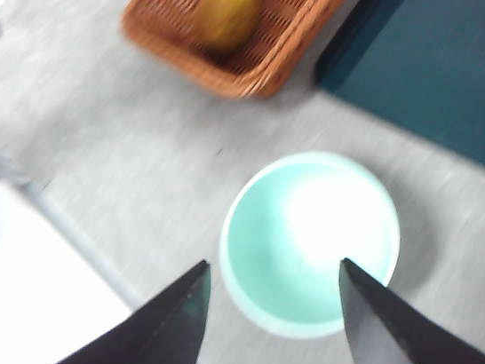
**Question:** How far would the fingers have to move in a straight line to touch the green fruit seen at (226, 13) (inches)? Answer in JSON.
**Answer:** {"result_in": 11.8}

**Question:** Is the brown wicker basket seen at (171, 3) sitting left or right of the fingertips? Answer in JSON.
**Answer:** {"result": "left"}

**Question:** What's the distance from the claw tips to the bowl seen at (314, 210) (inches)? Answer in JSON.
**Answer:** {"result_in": 8.1}

